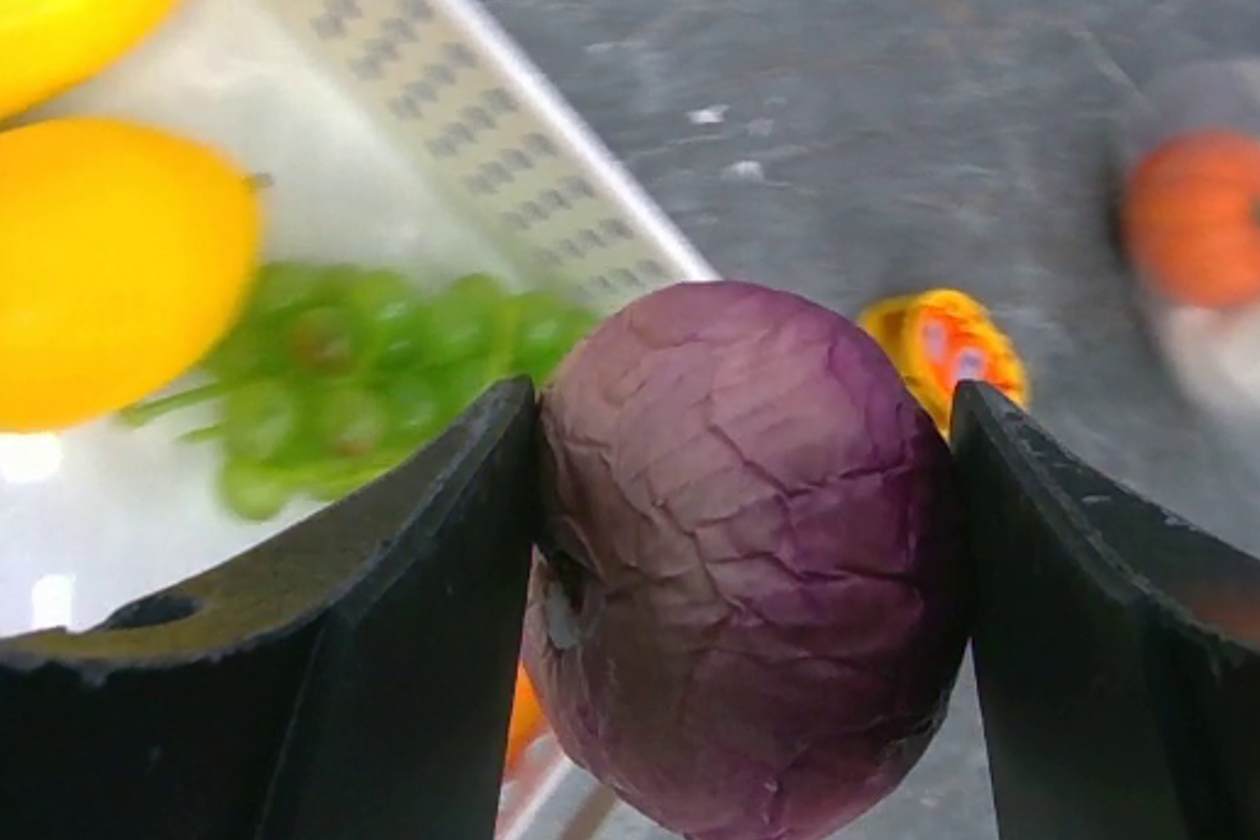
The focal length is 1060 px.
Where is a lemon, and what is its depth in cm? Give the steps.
Position in the image: (47, 267)
Endpoints: (45, 123), (45, 428)
Apparent span = 428 - 123 = 305 px
Actual span ≈ 6.7 cm
Distance = focal length × actual span / apparent span = 1060 × 6.7 / 305 = 23.3 cm
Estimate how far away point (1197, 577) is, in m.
0.080
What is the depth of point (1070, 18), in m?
0.498
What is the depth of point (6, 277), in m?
0.218
